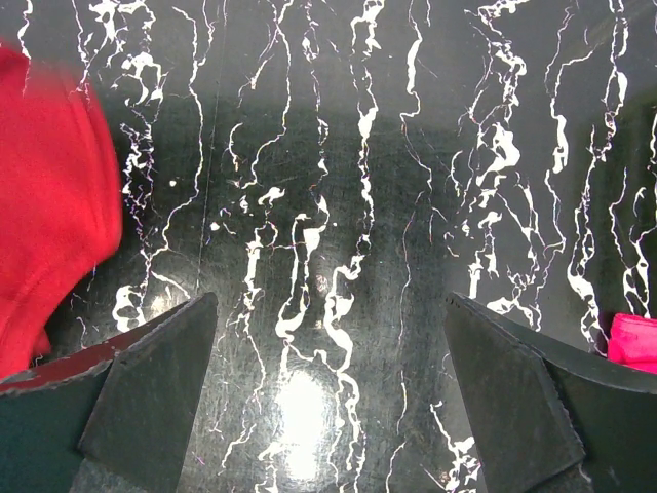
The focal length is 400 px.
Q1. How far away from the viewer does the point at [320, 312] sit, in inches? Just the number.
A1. 13.2

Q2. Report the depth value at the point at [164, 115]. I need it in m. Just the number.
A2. 0.327

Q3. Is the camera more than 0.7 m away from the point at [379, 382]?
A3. no

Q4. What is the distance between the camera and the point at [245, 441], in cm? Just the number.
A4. 32.8

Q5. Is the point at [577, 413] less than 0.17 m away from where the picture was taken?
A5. yes

